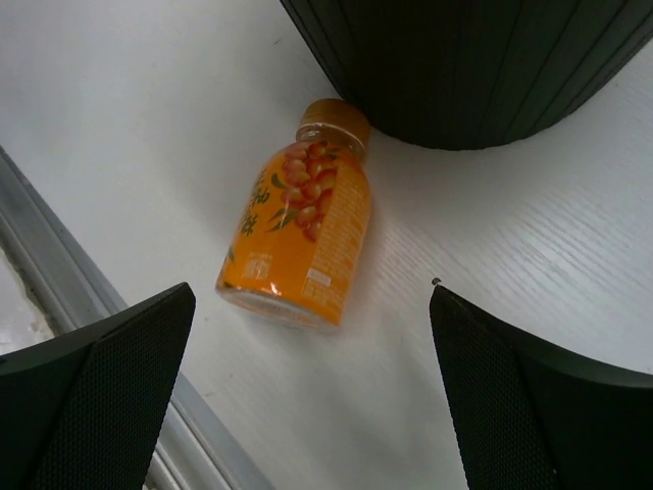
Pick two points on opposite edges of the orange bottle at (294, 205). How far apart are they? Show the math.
True size ≈ 5.8 cm
Opposite edges: (252, 192), (366, 228)
Apparent size = √((366 − 252)² + (228 − 192)²) = 120 px
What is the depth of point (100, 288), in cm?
28.1
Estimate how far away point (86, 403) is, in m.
0.09
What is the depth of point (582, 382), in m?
0.07
